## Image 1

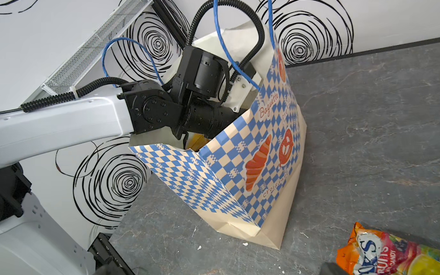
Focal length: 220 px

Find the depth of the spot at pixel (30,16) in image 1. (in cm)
58.7

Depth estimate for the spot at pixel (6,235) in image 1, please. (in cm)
29.5

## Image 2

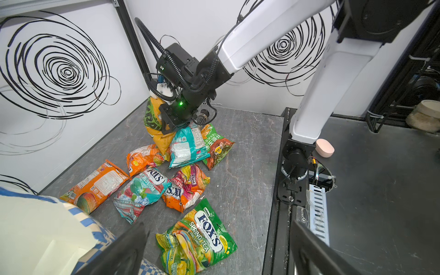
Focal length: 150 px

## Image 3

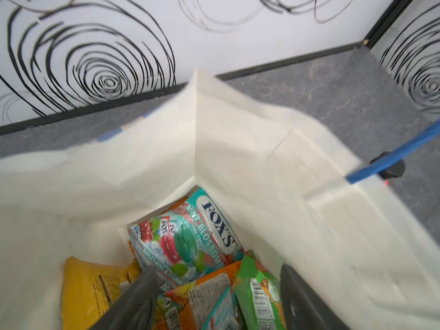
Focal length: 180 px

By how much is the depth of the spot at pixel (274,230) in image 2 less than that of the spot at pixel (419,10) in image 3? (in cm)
11.3

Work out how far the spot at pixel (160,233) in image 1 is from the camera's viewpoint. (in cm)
56.7

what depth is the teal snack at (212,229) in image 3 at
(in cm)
28.6

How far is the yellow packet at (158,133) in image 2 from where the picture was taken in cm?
45.5

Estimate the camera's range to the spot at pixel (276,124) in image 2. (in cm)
61.4

